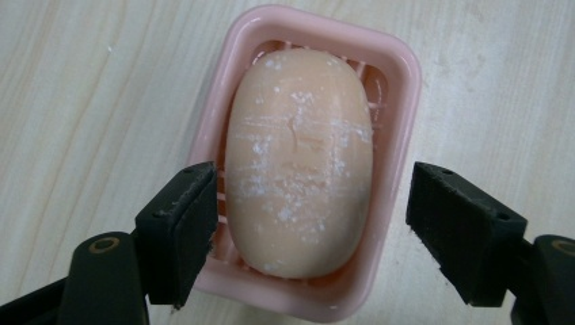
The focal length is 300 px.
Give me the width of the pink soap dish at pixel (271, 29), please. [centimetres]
8.5
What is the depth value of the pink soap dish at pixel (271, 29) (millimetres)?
128
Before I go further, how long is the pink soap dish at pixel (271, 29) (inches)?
4.8
